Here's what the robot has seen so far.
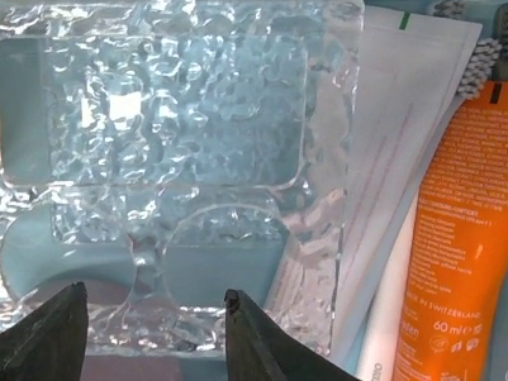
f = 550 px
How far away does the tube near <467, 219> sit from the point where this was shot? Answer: 21 centimeters
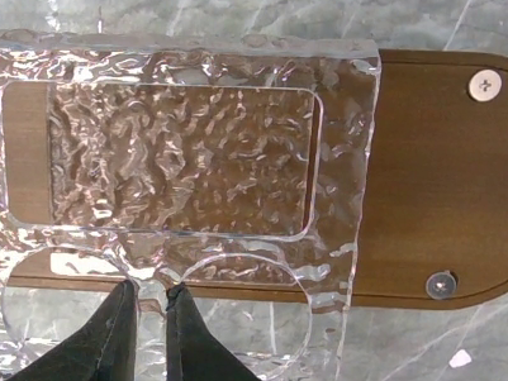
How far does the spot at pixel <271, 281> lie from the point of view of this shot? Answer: 15 centimeters
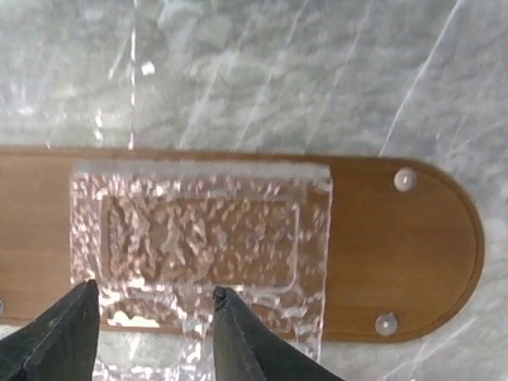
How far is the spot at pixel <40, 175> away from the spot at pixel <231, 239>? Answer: 13 centimeters
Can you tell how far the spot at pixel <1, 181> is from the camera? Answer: 28 centimeters
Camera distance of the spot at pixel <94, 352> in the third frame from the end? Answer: 15 centimeters
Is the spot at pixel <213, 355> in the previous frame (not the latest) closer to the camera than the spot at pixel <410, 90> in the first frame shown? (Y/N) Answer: Y
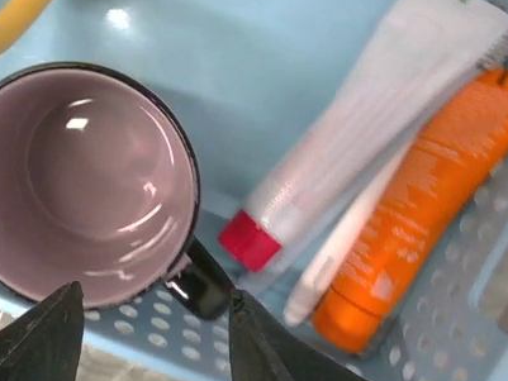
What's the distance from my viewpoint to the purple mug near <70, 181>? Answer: 26 centimeters
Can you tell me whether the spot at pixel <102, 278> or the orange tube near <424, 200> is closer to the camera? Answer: the spot at pixel <102, 278>
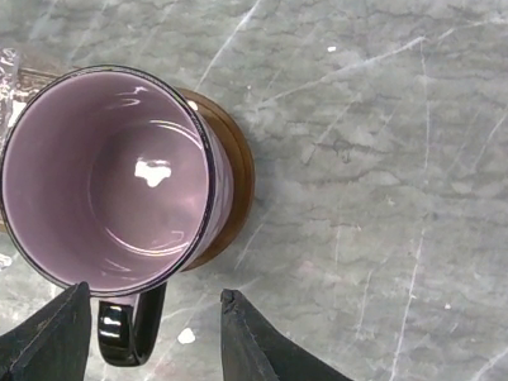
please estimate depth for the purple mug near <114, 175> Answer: 29 centimeters
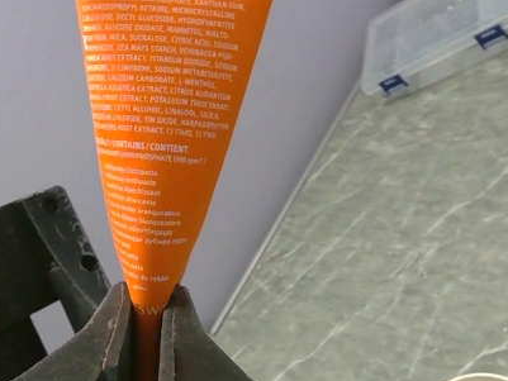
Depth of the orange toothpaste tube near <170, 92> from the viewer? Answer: 12 centimeters
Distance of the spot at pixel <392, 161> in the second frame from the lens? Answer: 22 centimeters
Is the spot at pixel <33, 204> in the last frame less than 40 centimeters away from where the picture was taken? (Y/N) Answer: Y
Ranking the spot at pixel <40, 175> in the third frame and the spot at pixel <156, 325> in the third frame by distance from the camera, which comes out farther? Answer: the spot at pixel <40, 175> in the third frame
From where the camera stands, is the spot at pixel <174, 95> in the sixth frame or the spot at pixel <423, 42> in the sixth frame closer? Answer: the spot at pixel <174, 95> in the sixth frame
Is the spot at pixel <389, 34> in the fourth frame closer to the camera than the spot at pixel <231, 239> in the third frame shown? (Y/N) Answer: N
